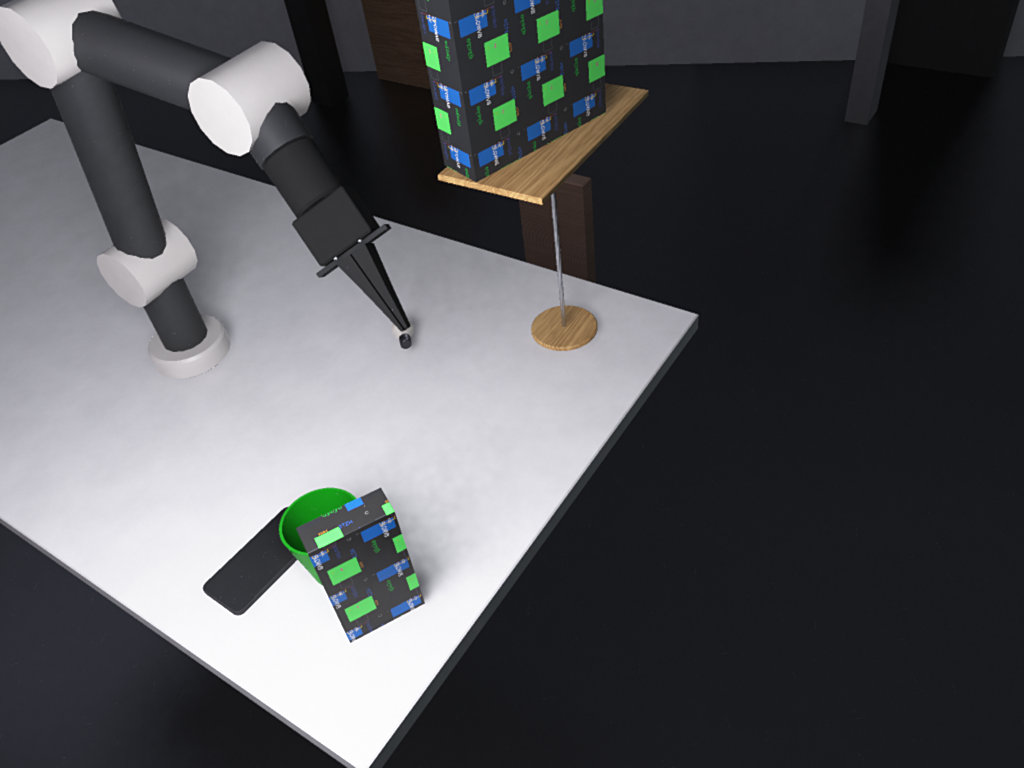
dist the bulb seen at (x=403, y=336) to the spot at pixel (x=1002, y=155) = 2.7 m
the bulb seen at (x=403, y=336) z distance from camera = 1.2 m
the box seen at (x=363, y=563) z distance from camera = 0.8 m
point-to-point distance the phone seen at (x=251, y=570)–the box seen at (x=363, y=563) = 0.2 m
the spot at pixel (x=934, y=25) or the phone seen at (x=251, y=570) nearer camera = the phone seen at (x=251, y=570)
